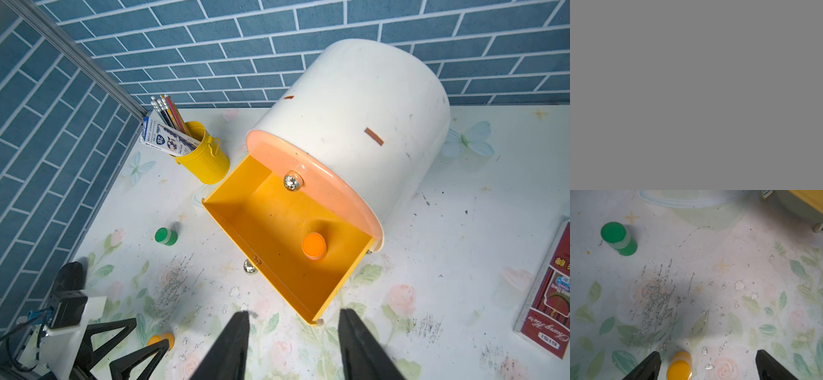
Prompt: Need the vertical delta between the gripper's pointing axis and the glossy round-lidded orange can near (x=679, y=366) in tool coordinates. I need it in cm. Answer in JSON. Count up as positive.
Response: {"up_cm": -5.1}

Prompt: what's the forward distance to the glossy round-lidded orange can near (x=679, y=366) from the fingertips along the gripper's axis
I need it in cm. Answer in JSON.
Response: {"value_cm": 1.8}

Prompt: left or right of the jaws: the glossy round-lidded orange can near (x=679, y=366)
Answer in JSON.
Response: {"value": "left"}

